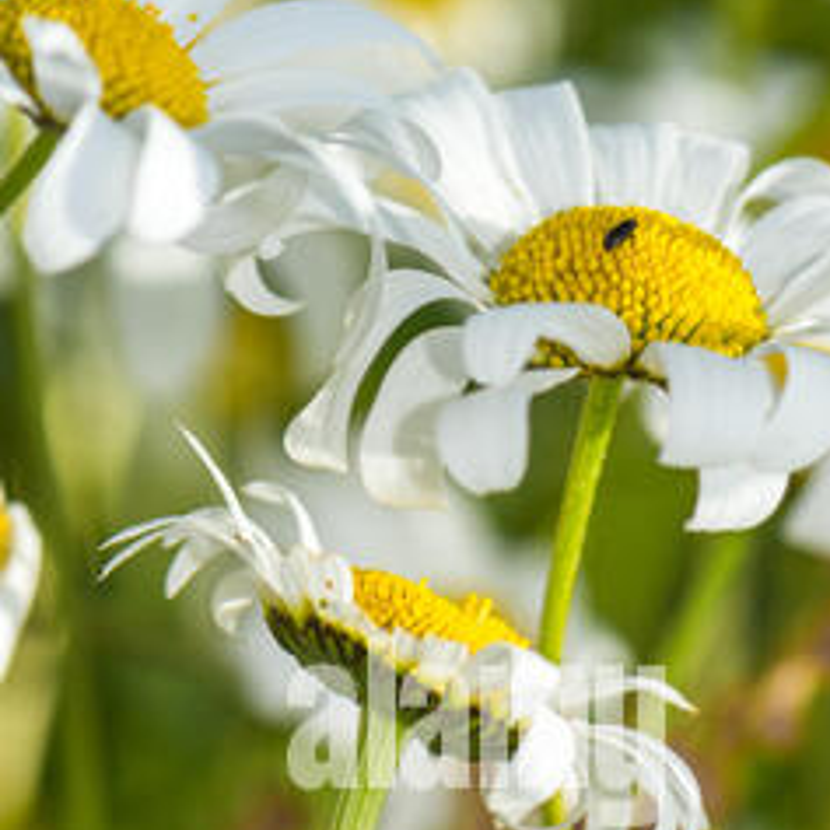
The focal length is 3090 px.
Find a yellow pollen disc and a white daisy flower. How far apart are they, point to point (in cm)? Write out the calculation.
Yellow pollen disc: pixel (635, 278), depth ≈ 18.9 cm
White daisy flower: pixel (443, 674), depth ≈ 18.4 cm
Gap in the image plane ≈ 2.7 cm
Depth gap = 18.9 − 18.4 = 0.5 cm
Total distance = √(gap in the image plane² + depth gap²) = √(2.7² + 0.5²) = 2.7 cm
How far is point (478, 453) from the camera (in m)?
0.177
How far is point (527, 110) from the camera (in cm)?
21.0
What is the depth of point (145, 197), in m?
0.166
